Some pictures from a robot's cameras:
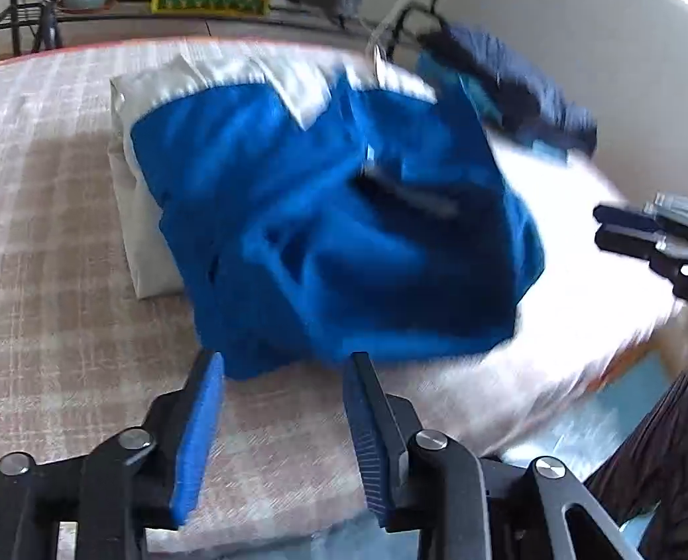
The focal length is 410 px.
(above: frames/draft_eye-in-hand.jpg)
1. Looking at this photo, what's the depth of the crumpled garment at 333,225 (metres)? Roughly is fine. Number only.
0.20
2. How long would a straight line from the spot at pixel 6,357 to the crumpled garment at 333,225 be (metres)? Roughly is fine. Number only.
0.22
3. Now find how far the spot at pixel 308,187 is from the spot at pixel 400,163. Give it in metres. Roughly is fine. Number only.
0.08
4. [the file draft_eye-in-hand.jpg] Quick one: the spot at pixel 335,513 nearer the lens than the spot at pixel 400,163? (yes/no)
Yes.
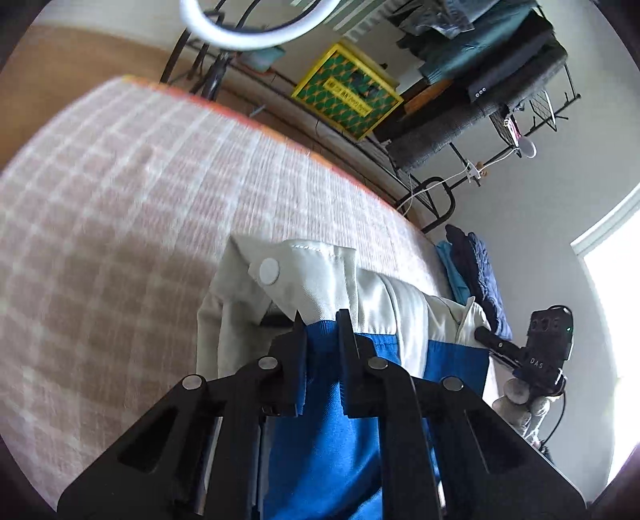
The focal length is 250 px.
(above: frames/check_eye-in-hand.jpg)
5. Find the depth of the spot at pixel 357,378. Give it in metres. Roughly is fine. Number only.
0.07
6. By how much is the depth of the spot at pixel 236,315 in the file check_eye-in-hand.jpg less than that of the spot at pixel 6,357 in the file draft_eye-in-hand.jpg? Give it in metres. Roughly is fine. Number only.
0.05
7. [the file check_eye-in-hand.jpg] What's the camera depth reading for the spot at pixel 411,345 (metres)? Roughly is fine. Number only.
0.19
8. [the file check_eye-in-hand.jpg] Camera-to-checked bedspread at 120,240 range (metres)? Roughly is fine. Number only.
0.17
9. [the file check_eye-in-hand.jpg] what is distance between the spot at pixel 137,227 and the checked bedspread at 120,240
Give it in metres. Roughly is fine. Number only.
0.02
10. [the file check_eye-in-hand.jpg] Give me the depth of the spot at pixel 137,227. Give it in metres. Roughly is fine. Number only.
0.19
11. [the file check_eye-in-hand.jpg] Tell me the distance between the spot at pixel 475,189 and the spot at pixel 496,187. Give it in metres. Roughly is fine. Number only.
0.16
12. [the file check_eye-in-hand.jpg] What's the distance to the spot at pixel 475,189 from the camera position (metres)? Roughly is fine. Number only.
1.41
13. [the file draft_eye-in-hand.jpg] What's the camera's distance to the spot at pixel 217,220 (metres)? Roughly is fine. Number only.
0.19
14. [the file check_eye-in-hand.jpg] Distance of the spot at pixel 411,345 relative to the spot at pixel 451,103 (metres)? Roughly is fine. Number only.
0.91
